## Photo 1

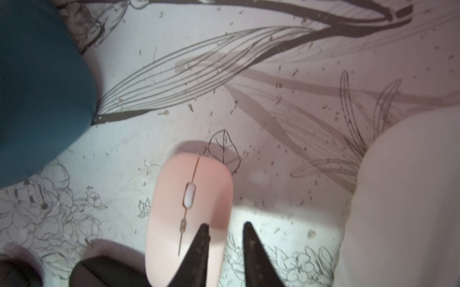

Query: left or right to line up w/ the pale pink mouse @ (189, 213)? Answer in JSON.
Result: {"value": "left"}
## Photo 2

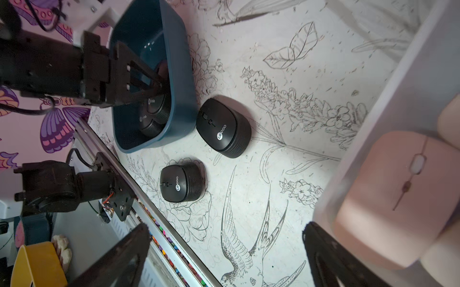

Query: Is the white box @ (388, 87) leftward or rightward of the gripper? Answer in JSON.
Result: {"value": "right"}
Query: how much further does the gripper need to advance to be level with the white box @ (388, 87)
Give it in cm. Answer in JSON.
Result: {"value_cm": 4.6}
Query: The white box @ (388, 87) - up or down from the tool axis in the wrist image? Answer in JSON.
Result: {"value": "up"}
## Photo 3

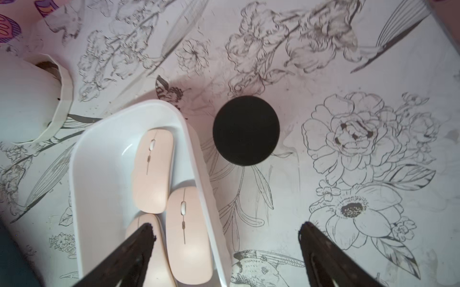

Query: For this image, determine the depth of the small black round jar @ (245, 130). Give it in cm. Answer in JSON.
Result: {"value_cm": 16.4}
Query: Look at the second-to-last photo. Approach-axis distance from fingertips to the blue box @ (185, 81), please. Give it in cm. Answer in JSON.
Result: {"value_cm": 19.6}
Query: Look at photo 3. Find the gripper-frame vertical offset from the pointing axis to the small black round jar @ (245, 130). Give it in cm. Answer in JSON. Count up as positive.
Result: {"up_cm": 2.3}
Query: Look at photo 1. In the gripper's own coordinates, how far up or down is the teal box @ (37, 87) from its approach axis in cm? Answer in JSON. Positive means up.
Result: {"up_cm": 7.2}
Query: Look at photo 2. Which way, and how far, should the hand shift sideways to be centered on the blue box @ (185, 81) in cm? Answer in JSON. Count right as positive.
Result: {"right_cm": -6.4}
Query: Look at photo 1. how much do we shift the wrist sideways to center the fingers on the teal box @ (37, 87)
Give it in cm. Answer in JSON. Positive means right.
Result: {"right_cm": -11.4}
